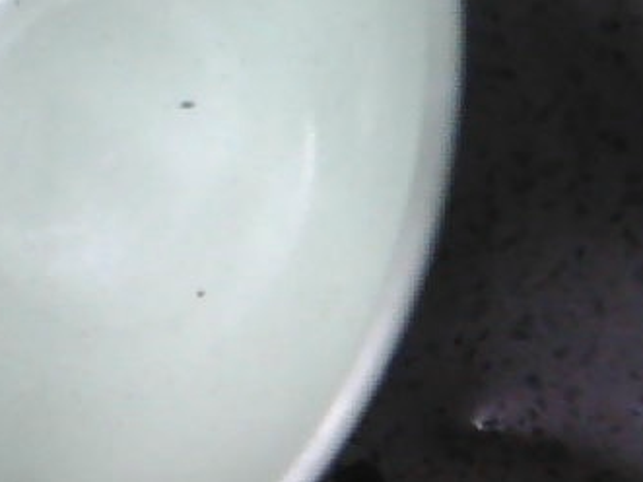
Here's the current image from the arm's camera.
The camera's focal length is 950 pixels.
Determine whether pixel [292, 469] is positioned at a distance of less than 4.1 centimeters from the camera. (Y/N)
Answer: N
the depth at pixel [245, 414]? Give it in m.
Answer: about 0.125 meters
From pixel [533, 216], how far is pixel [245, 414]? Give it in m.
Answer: about 0.049 meters
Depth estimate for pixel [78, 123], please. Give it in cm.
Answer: about 15.6 centimeters
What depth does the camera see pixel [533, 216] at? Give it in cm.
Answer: about 13.6 centimeters
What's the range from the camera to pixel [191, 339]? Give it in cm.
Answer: about 14.5 centimeters
